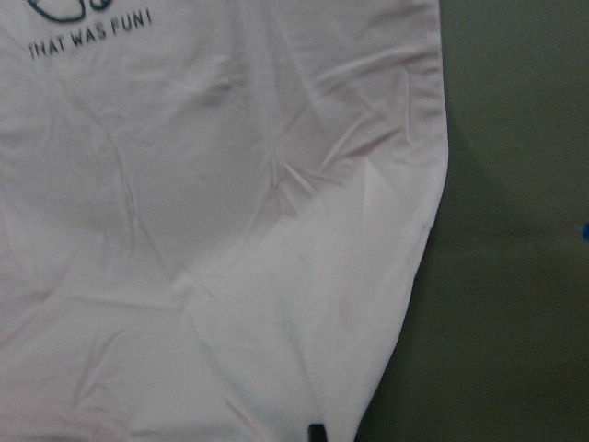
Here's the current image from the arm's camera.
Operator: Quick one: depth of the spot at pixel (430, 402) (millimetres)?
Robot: 297mm
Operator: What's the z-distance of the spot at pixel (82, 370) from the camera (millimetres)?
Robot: 309mm
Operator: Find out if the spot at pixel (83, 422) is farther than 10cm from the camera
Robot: yep
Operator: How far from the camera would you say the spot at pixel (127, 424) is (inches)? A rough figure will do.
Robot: 11in
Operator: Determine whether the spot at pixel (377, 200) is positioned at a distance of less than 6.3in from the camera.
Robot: nope
